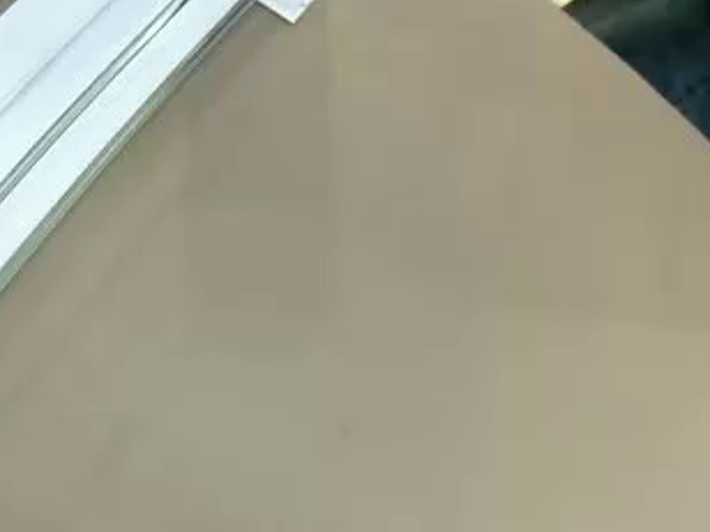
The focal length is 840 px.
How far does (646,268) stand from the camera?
0.33 metres

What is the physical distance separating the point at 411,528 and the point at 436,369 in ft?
0.18

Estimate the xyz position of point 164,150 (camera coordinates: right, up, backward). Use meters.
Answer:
(-0.063, 0.040, -0.278)

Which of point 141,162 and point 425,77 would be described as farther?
point 425,77

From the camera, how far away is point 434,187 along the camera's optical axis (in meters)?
0.31

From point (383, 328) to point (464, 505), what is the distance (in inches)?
2.58

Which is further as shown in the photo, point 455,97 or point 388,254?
point 455,97

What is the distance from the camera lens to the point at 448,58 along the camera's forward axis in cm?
33.3

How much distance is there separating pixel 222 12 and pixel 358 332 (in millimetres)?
127

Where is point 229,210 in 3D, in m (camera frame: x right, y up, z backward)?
(-0.042, 0.019, -0.279)

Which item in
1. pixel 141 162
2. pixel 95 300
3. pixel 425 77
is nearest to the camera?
pixel 95 300

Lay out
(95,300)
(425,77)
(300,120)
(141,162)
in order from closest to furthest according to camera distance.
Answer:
(95,300) → (141,162) → (300,120) → (425,77)

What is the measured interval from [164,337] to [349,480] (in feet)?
0.24

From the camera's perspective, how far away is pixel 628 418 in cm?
30.7

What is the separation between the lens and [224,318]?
0.871ft

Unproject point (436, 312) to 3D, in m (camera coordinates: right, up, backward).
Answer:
(0.029, -0.016, -0.292)

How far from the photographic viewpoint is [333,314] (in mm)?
279

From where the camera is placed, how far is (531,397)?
29.5cm

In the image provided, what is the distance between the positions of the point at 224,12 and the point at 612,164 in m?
0.17

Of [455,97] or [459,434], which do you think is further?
[455,97]

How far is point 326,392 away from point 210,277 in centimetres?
5.3

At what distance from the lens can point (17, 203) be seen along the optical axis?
0.25m

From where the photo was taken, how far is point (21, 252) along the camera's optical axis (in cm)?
24.6
